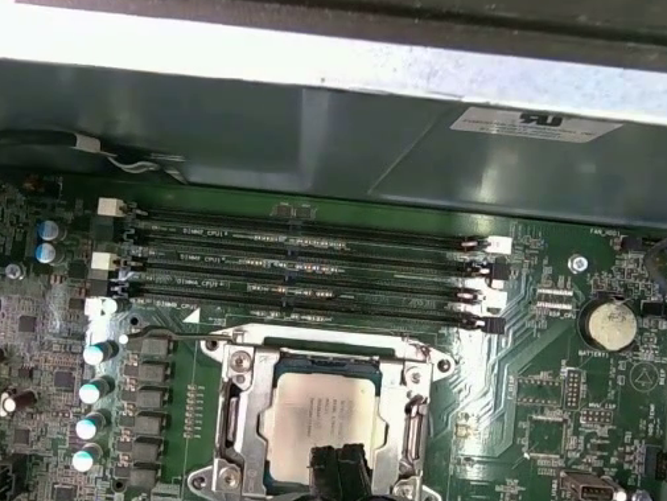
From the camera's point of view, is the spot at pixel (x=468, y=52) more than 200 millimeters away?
No.

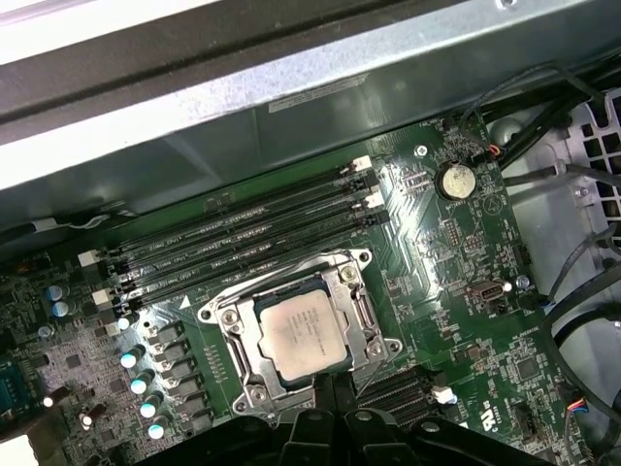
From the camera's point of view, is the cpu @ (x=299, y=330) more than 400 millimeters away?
No.

